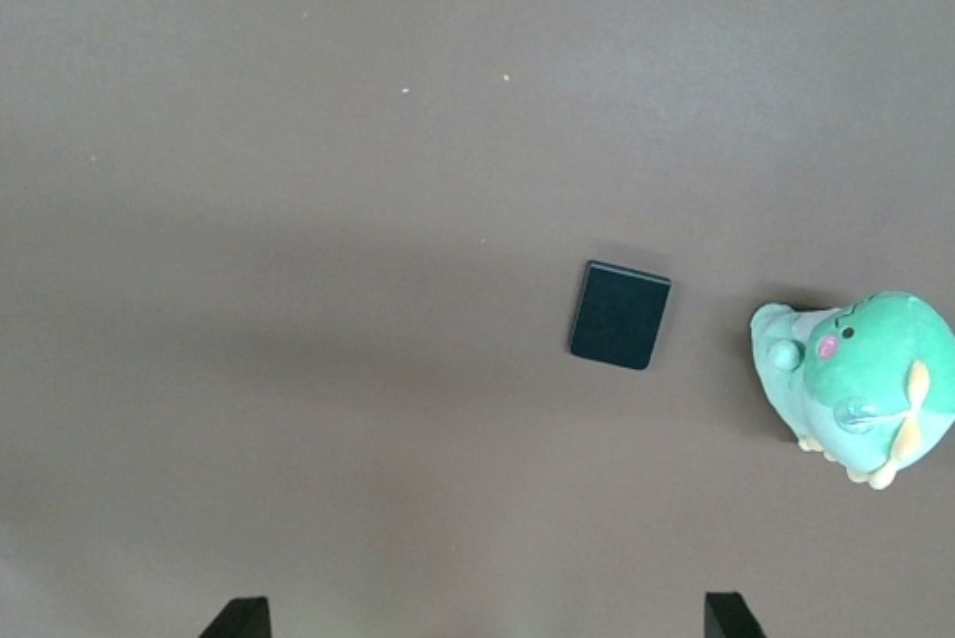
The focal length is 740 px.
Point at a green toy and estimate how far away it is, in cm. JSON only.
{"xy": [860, 379], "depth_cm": 47.8}
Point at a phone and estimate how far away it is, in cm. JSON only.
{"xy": [619, 315], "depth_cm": 63.6}
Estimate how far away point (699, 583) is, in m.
0.710
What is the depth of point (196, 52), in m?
0.600
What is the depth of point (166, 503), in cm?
70.8
